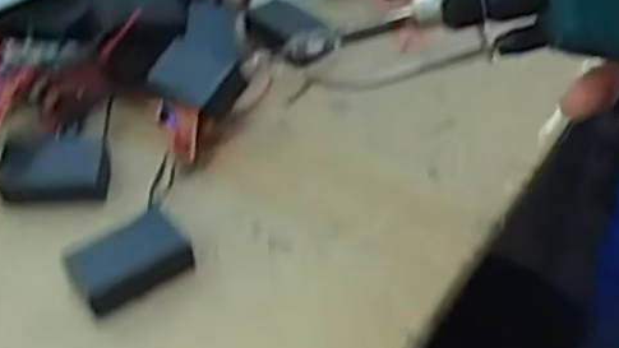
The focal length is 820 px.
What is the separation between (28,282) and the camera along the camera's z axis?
365mm

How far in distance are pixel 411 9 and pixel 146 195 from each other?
6.57 inches

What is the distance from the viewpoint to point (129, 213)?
37.8cm

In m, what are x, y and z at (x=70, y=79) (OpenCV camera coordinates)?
(-0.123, -0.049, 0.427)

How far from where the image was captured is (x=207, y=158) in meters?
0.408

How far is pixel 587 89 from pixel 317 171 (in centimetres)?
14.5

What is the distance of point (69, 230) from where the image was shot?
38.4 cm

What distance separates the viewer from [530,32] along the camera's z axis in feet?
0.968

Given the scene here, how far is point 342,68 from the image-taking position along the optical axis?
294 millimetres

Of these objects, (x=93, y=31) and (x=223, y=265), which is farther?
(x=93, y=31)

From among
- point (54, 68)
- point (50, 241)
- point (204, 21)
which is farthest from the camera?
point (204, 21)

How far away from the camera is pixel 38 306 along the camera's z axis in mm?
357

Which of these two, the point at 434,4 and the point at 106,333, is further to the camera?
the point at 106,333

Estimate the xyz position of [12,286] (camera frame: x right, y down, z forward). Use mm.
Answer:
(-129, 49, 363)

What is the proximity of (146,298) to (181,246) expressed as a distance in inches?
1.04

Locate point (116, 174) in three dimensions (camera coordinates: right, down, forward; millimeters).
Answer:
(-95, 0, 412)

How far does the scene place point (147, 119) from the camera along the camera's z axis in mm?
434

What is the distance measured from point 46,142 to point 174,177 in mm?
69

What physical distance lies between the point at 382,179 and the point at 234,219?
0.075 m

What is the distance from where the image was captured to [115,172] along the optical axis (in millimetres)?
413

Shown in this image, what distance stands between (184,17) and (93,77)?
6.9 centimetres

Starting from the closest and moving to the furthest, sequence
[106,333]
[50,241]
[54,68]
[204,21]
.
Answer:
[106,333] → [50,241] → [54,68] → [204,21]
